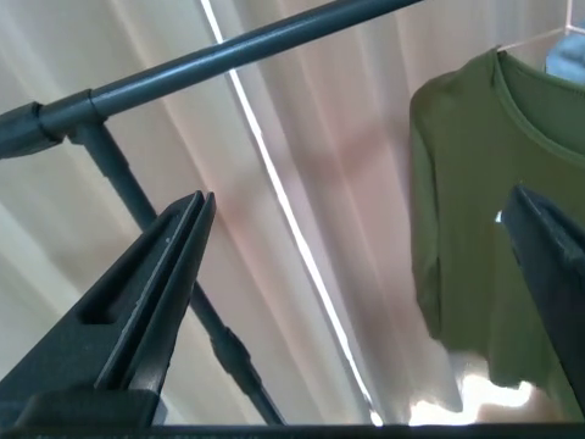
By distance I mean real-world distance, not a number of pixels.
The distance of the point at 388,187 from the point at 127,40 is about 0.484 m.
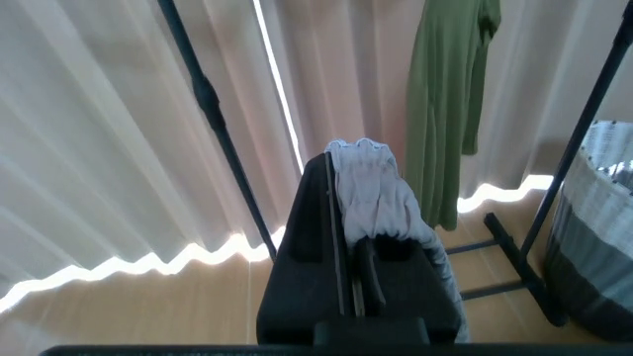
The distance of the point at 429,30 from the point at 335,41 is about 0.446 m.
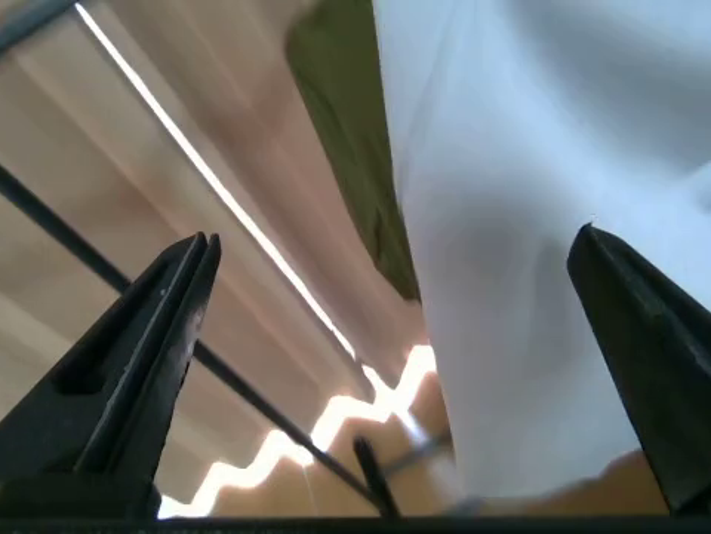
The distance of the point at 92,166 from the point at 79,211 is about 0.074 m.
